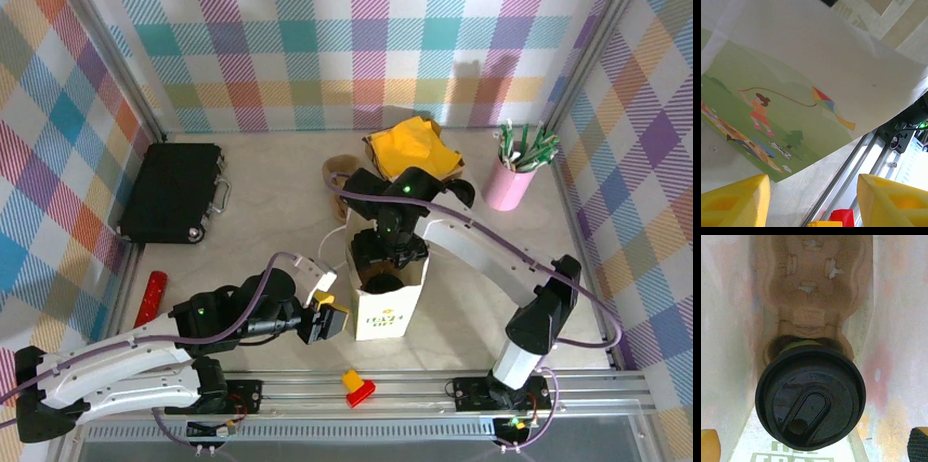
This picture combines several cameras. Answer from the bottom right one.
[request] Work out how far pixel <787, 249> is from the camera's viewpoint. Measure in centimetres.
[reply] About 21.4 centimetres
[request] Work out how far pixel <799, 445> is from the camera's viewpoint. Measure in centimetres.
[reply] About 17.6 centimetres
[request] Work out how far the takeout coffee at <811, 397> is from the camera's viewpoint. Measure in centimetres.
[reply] About 17.0 centimetres
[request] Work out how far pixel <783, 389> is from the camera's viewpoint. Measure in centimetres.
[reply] About 16.6 centimetres
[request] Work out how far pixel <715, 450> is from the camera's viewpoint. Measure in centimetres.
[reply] About 8.9 centimetres
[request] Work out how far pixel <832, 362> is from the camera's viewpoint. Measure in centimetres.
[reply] About 16.8 centimetres
